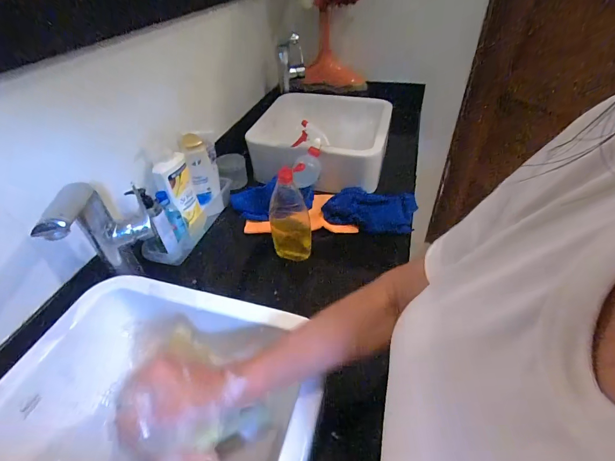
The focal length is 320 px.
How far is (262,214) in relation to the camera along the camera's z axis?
837mm

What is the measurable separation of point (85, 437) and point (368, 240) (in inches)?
25.05

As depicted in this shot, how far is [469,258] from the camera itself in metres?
0.246

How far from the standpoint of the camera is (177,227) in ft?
2.407

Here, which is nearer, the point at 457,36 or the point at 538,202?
the point at 538,202

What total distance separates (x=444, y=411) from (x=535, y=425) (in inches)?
2.12

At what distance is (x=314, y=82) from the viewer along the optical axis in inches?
49.84

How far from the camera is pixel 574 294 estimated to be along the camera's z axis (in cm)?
17.1

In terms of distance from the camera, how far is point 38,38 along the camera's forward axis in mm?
499

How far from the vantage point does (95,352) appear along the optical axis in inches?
19.51

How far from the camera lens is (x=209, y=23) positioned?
0.888 meters

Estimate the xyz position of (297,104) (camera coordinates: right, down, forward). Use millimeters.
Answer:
(-36, -430, 1098)

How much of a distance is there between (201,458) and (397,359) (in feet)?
0.663

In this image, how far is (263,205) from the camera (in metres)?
0.846

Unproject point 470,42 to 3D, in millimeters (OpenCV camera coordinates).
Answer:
(553, -640, 1093)

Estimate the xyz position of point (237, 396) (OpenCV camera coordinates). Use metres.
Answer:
(-0.070, 0.167, 0.323)

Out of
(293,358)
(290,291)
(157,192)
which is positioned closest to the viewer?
(293,358)

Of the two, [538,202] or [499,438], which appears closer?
[499,438]

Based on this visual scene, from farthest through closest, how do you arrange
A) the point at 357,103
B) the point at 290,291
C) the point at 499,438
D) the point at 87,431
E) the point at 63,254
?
the point at 357,103
the point at 290,291
the point at 63,254
the point at 87,431
the point at 499,438

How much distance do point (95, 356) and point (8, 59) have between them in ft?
1.568

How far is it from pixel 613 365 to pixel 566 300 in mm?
36

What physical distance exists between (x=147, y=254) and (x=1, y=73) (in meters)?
0.382

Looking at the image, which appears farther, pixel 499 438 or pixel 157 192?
pixel 157 192
